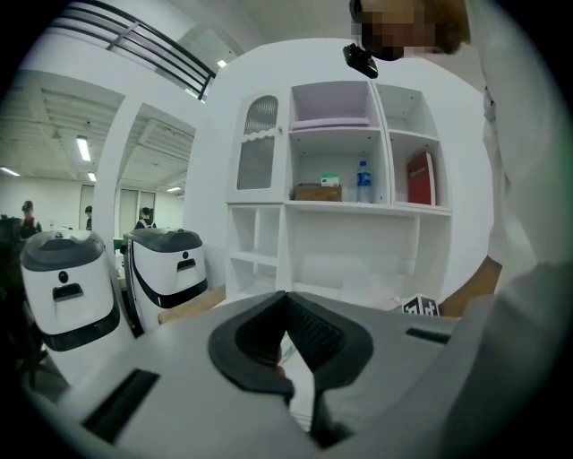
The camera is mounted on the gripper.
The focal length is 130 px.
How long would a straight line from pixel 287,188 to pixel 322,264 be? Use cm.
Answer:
48.2 cm
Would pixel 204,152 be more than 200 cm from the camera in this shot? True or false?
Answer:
False
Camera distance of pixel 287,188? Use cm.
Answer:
56.1 cm
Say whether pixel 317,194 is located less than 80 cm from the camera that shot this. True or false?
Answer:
True
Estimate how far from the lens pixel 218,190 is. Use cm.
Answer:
115.7 cm
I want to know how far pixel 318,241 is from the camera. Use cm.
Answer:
76.7 cm
